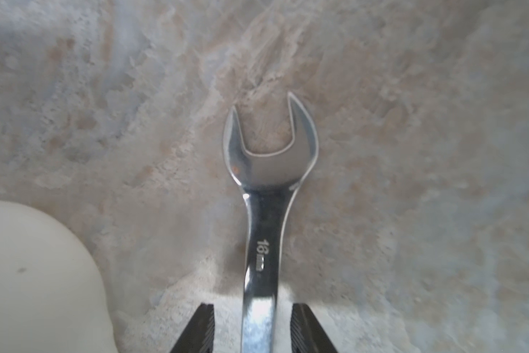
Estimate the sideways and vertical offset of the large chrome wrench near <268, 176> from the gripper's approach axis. 0.4 cm to the right, then 4.5 cm up
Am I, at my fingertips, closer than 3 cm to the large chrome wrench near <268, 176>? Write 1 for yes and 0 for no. 0
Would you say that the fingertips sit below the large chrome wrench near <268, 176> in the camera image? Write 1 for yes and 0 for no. 1
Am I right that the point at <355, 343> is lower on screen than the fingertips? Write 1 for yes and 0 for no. 1
